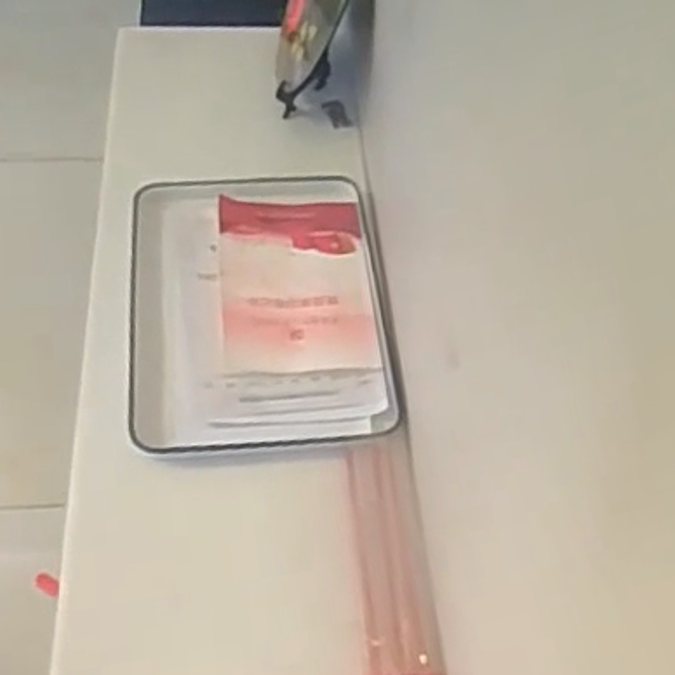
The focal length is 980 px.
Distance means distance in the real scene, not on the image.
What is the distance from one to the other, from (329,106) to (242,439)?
0.554 metres

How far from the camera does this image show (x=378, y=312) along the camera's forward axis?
1154 mm

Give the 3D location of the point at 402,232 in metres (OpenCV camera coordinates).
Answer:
(0.079, -0.128, 1.190)

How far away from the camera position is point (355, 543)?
985 mm

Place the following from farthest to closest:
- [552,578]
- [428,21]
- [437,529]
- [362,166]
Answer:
[362,166], [428,21], [437,529], [552,578]

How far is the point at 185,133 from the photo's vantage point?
4.722 feet

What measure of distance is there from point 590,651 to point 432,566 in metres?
0.179

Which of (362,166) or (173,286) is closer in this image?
(173,286)

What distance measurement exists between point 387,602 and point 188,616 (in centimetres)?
18.4

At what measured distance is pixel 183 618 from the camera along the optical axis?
3.097 ft

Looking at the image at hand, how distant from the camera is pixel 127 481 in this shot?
3.301 feet

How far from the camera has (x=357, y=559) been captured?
0.974 meters

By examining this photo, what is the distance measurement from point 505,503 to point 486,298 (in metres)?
0.234

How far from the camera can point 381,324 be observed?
114.5cm

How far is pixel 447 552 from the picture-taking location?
3.115 ft

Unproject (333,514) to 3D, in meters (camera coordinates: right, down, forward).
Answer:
(-0.005, 0.174, 1.004)

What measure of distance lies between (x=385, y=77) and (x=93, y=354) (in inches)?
18.85

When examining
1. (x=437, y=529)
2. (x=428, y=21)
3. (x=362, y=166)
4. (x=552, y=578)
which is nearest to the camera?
(x=552, y=578)

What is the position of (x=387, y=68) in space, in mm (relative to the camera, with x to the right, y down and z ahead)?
(60, -326, 1171)

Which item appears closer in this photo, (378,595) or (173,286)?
(378,595)

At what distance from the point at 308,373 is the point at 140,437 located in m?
0.196

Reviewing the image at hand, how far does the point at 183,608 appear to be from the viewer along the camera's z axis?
0.950 meters

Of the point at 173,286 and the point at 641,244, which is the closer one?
the point at 641,244
